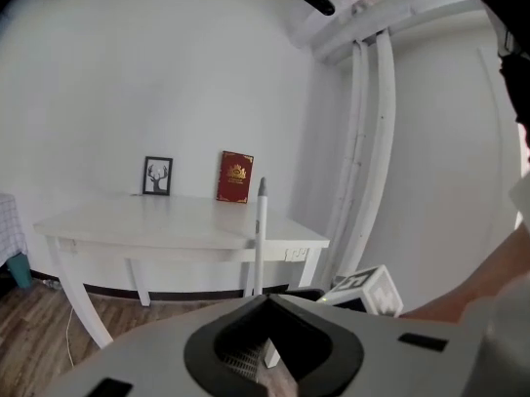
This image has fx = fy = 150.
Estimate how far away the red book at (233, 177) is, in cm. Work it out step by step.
Physical size ≈ 17.3 cm
Endpoints: (219, 175), (250, 180)
Size in the image = √((250 - 219)² + (180 - 175)²) = 31 px
Distance = focal length × physical size / size in the image = 150 × 17.3 / 31 = 83.7 cm
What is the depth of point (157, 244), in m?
0.255
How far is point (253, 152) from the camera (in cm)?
81.5
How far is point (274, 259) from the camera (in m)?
0.389
